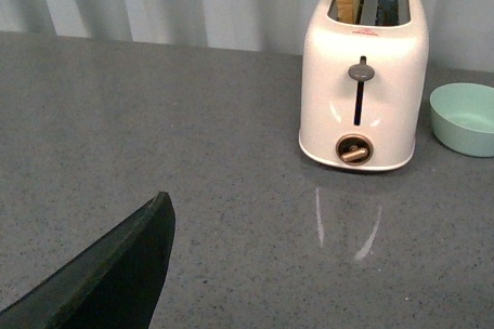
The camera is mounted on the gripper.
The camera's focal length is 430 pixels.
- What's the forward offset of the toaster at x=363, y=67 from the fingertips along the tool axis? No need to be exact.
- Looks like 0.29 m.
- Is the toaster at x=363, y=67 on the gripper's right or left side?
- That's right.
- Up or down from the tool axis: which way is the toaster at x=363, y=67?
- Go down.
